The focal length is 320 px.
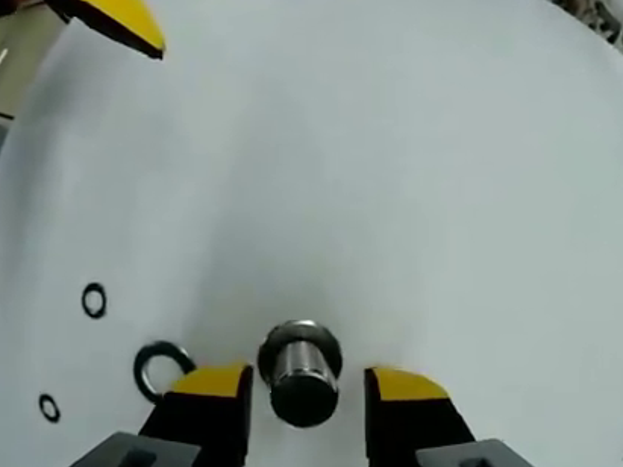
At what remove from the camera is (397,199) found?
0.16 meters

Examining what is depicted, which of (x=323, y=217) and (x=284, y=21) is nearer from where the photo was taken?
(x=323, y=217)

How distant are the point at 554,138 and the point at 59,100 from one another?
356mm

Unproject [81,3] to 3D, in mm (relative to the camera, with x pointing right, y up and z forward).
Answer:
(-75, 76, 64)

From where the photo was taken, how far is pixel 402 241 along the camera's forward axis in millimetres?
155

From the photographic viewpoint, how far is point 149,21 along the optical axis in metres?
0.08

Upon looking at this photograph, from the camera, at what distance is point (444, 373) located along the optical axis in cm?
14.4

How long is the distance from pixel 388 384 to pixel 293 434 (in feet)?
0.25

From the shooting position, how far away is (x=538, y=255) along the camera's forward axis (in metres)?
0.16

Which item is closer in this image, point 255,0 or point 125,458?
point 125,458

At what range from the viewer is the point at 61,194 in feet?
0.49

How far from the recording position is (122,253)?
0.14m

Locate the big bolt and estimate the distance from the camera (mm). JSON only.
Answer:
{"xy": [302, 373], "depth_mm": 80}

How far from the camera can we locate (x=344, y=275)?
0.494 feet

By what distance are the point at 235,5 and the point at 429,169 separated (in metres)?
0.17

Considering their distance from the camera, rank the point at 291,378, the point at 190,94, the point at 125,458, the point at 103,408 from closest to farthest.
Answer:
1. the point at 125,458
2. the point at 291,378
3. the point at 103,408
4. the point at 190,94

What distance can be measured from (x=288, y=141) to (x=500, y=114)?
0.467 feet

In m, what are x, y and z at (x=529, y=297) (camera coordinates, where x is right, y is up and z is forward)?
(0.128, -0.038, 0.154)
